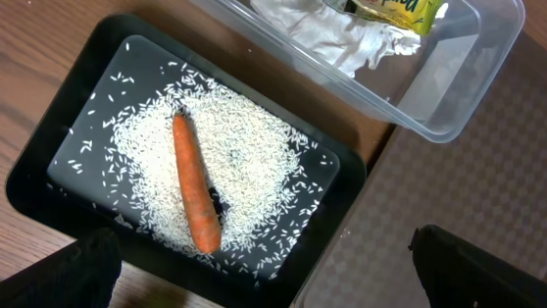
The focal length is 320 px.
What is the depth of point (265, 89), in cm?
32.0
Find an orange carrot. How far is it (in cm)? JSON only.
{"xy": [204, 224], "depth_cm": 29.2}
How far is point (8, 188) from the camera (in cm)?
25.7
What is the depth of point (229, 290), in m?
0.319
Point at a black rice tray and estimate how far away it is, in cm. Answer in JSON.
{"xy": [73, 179], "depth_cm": 29.6}
